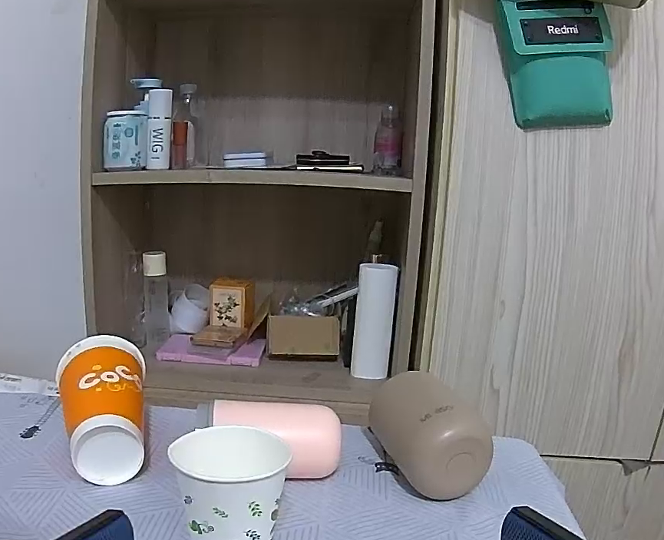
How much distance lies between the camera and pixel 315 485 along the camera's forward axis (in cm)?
44.0

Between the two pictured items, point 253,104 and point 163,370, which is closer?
point 163,370

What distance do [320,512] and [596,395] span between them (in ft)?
1.735

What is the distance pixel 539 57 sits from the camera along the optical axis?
2.115 feet

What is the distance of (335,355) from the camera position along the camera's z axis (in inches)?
38.33

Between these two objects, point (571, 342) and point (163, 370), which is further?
point (163, 370)

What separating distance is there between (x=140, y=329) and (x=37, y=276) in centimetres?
41.2

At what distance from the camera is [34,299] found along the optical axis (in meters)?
1.219

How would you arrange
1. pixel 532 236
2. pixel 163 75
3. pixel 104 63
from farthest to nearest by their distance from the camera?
pixel 163 75 > pixel 104 63 > pixel 532 236

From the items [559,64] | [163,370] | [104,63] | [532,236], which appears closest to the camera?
[559,64]

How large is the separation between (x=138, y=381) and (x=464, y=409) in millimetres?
286

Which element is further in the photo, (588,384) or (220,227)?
(220,227)

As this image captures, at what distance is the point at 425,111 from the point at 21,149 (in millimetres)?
914

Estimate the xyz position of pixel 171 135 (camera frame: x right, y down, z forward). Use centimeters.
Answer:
(-24.4, -21.6, 85.2)

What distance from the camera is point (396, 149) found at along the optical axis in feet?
3.303

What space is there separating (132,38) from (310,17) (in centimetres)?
32.1

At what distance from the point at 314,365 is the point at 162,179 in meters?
0.388

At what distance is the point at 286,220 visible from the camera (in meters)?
1.081

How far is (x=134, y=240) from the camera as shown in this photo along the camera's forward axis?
38.72 inches

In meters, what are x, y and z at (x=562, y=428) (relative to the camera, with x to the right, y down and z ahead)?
(0.341, 0.220, 0.769)

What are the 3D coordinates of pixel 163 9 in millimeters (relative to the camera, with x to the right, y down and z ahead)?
(-286, -474, 912)

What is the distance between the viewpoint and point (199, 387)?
0.834 m

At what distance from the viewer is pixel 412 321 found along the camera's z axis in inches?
32.43
